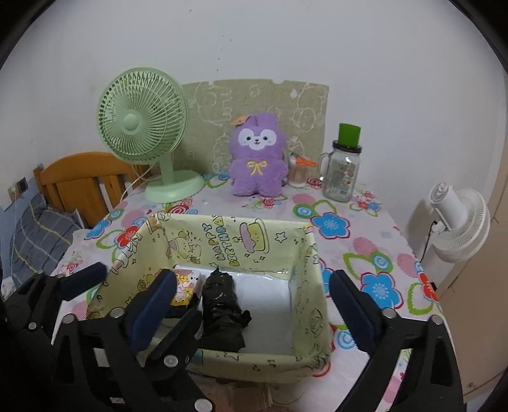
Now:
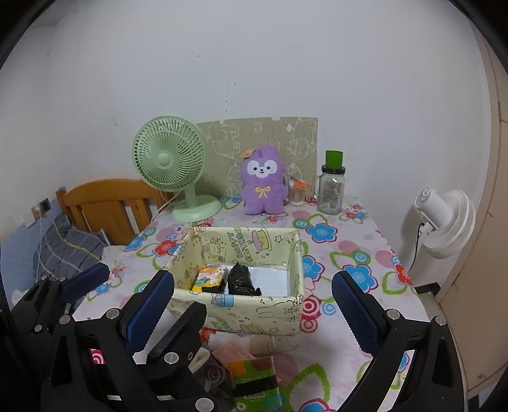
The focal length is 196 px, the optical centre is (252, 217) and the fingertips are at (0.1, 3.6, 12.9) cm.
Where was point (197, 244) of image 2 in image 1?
[159, 239]
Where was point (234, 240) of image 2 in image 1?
[212, 235]
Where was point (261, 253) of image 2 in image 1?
[252, 255]
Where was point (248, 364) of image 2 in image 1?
out of view
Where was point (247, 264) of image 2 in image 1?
[231, 270]
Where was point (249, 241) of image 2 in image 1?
[235, 237]
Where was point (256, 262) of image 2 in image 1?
[245, 268]
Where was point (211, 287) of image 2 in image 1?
[178, 307]
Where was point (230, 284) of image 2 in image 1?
[205, 302]
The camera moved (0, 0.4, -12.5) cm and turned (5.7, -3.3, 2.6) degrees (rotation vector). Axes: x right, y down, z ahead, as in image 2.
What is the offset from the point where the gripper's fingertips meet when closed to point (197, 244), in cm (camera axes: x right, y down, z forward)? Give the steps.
In image 1: (159, 239)
Lens distortion: too large to triangulate
Depth by eye ≈ 35.6 cm
Right of the camera ≈ -10.3 cm
Down from the camera ≈ 5.1 cm
From the fingertips = (right, down, depth) - fingertips = (-10.3, 5.1, 35.6) - (0.1, 3.6, 12.9) = (-10.4, 1.5, 22.7) cm
Between the fingers? no
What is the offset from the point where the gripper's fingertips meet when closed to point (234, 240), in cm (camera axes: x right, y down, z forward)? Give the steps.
In image 1: (212, 235)
Lens distortion: small
With the camera's turn undone = (212, 235) rotated by (-5.7, 3.3, -2.6) degrees = (224, 256)
Shift in y = 256 - 240 = 16 px
Pixels from centre = 256 - 217 = 39 px
Depth = (focal length * move down - pixels from centre * move ahead) / shift = (196 * 0.4 - 39 * (-12.5)) / 16 = (78.4 - (-487.5)) / 16 = 565.9 / 16 = 35.4 cm
Right of the camera = (x - centre x) * depth / focal length = (234 - 252) * 35.4 / 196 = -3.3 cm
Down from the camera = (y - centre y) * depth / focal length = (240 - 217) * 35.4 / 196 = 4.2 cm
From the fingertips = (right, down, depth) - fingertips = (-3.3, 4.2, 35.4) - (0.1, 3.6, 12.9) = (-3.4, 0.6, 22.5) cm
Between the fingers? no
